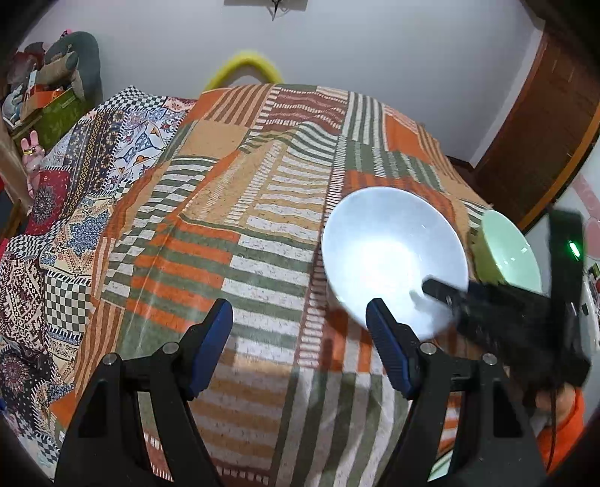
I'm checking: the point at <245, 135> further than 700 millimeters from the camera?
no
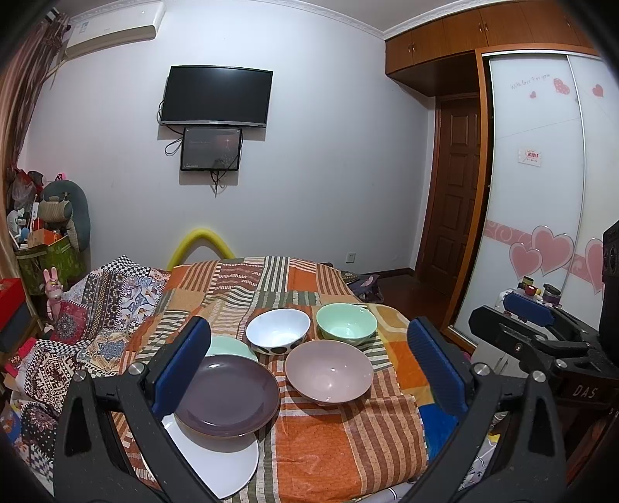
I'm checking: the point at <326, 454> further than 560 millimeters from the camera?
no
